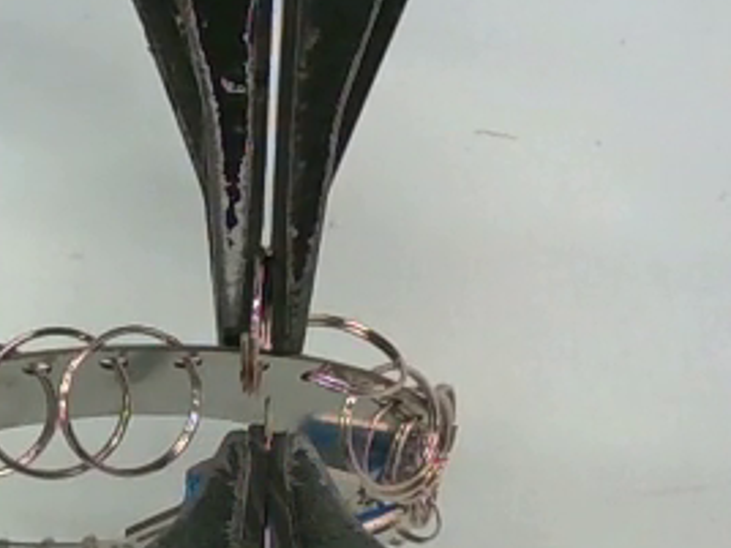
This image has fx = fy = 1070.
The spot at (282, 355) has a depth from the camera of 17.3 cm.
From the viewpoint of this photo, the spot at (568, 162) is 60.2 cm away.
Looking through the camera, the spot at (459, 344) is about 51.1 cm away.
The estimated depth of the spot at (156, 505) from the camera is 41.3 cm.
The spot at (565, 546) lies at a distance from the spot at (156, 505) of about 18.4 cm.
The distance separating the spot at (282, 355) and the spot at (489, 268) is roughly 37.6 cm.
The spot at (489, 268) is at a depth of 54.1 cm.
